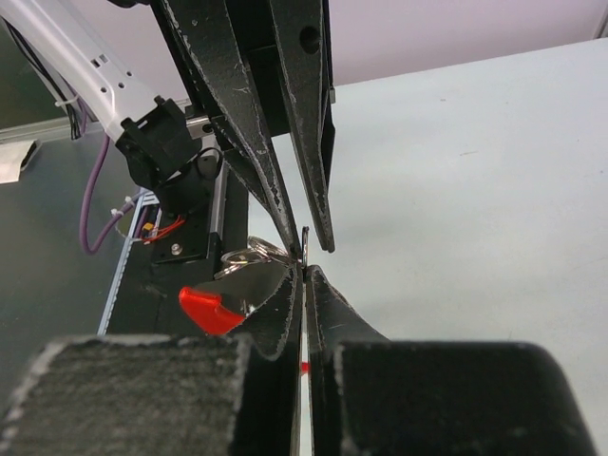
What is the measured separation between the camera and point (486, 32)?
66.8 centimetres

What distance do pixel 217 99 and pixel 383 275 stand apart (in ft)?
1.012

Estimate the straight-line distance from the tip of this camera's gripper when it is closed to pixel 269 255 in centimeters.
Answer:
2.4

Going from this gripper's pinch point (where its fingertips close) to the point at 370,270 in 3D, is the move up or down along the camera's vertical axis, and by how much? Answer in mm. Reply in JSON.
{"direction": "down", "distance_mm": 28}

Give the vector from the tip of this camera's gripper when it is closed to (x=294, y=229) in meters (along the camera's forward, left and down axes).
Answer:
(0.012, 0.005, -0.017)

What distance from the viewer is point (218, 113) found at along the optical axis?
182mm

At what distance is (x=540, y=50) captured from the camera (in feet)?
2.128

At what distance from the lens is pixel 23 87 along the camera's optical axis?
2.429ft

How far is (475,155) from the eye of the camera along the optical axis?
508 mm

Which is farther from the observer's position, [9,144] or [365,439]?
[9,144]

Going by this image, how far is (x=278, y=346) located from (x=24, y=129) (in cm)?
91.9

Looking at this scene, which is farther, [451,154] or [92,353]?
[451,154]

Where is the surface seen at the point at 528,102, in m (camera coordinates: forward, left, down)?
(0.562, -0.337, -0.196)

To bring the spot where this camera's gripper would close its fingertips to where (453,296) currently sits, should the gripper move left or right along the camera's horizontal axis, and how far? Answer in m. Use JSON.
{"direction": "right", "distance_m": 0.151}

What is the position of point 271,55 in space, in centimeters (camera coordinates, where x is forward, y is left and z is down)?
(15.7, 1.6, -7.4)

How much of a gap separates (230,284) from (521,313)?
0.311 metres

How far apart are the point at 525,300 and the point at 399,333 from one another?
0.430 ft

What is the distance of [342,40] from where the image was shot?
0.664 m

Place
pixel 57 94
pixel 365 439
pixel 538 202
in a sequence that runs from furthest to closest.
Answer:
1. pixel 57 94
2. pixel 538 202
3. pixel 365 439

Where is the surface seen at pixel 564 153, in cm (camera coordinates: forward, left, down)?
(48.4, -33.8, -10.1)

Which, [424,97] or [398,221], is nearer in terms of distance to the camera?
[398,221]

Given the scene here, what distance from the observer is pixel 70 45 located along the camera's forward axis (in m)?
0.373

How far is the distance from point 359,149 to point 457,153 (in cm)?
13.8

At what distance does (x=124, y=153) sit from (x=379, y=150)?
34.0 cm

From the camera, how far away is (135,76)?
0.411 m

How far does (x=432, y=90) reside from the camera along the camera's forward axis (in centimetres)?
62.3

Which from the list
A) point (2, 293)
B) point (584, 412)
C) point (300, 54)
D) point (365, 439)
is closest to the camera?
point (365, 439)
